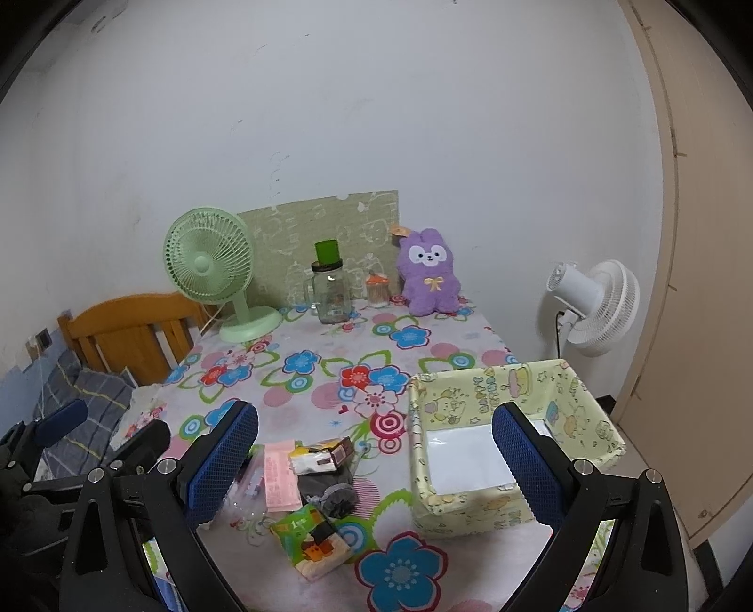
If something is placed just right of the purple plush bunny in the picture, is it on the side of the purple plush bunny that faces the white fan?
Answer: Yes
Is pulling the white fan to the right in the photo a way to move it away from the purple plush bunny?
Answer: Yes
